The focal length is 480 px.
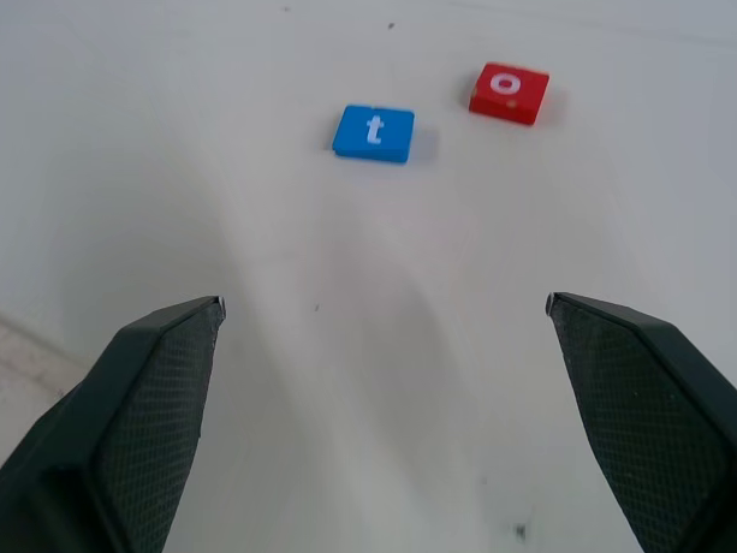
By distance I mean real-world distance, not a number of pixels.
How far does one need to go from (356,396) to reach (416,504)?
3.7 cm

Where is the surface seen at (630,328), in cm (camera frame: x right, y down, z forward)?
(4.1, 0.8, 7.5)

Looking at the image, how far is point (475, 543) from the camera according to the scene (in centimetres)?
12.9

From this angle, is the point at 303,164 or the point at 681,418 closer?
the point at 681,418

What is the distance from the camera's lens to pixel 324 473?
14.0 cm

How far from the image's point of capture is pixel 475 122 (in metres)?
0.232

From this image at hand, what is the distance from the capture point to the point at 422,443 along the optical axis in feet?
0.473

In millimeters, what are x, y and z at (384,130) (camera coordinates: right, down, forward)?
(7, -64, 207)

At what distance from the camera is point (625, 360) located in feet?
0.246

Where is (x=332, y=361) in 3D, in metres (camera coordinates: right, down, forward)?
(-0.012, 0.029, 0.162)

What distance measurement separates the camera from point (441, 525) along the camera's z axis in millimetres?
132

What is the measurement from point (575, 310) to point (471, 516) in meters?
0.073

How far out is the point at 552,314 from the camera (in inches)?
4.14

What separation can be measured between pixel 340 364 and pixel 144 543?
0.098 meters

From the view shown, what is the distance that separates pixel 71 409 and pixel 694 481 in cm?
8.0

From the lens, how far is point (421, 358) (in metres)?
0.160

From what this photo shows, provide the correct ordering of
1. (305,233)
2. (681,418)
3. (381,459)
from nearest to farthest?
(681,418) < (381,459) < (305,233)

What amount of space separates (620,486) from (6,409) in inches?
6.94

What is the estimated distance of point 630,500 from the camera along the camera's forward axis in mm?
74

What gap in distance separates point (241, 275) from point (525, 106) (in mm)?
147

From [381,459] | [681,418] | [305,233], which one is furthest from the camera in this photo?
[305,233]

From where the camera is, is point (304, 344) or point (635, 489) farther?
point (304, 344)

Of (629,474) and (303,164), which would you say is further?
(303,164)
